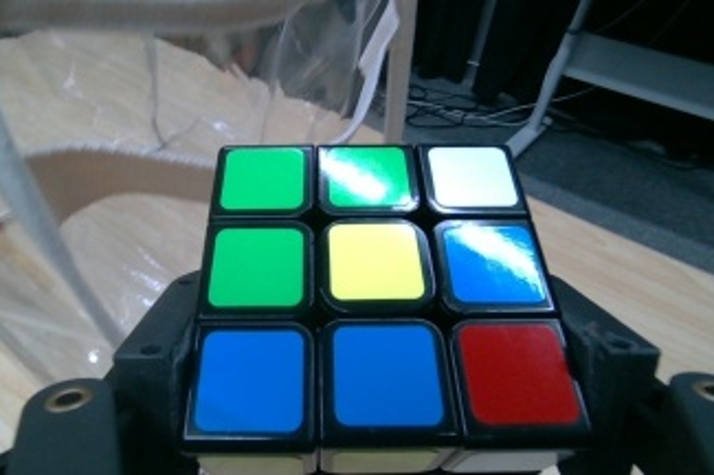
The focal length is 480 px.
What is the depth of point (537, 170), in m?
1.66
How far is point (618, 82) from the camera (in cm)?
159.1
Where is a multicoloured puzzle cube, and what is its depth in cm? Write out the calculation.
Pixel: (385, 390)
Edge pixels: (196, 324), (559, 324)
Span in the image = 559 - 196 = 363 px
Real span ~ 5.8 cm
Distance = focal length * real span / span in the image = 480 * 5.8 / 363 = 7.7 cm
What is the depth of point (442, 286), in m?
0.08
